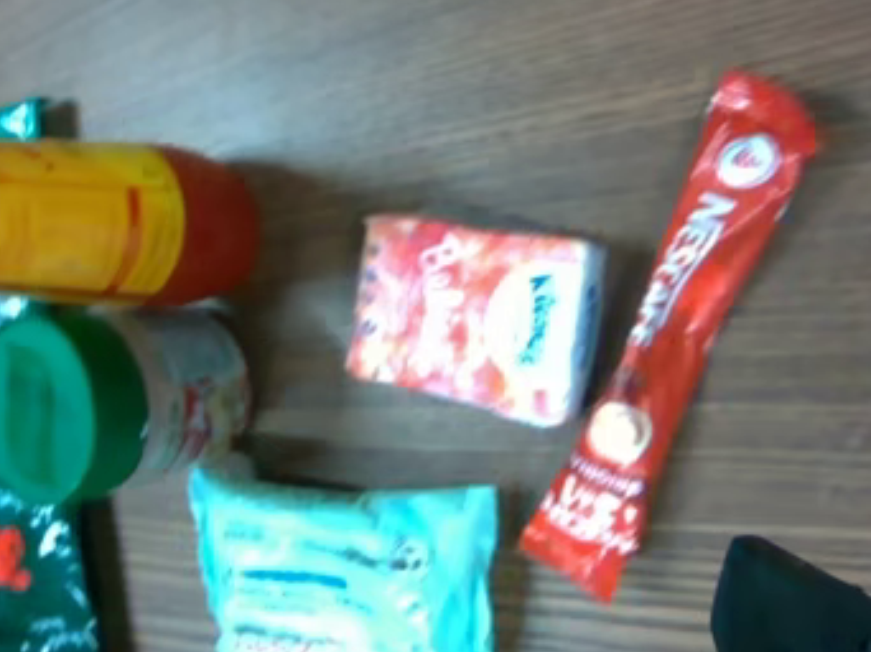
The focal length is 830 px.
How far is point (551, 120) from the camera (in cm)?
26.4
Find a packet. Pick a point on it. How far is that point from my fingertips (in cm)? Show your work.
Where the fingertips would meet: pixel (316, 576), depth ≈ 9.5 cm
Packet: pixel (760, 143), depth ≈ 21.8 cm
Forward = object depth − fingertip depth = 21.8 − 9.5 = 12.3 cm
Right of the fingertips ≈ 11.7 cm
Down from the fingertips ≈ -6.9 cm
Straight-line distance = √(forward² + right² + down²) = √(12.3² + 11.7² + (-6.9)²) = 18.3 cm
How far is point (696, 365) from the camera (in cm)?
23.6
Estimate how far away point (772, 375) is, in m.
0.230
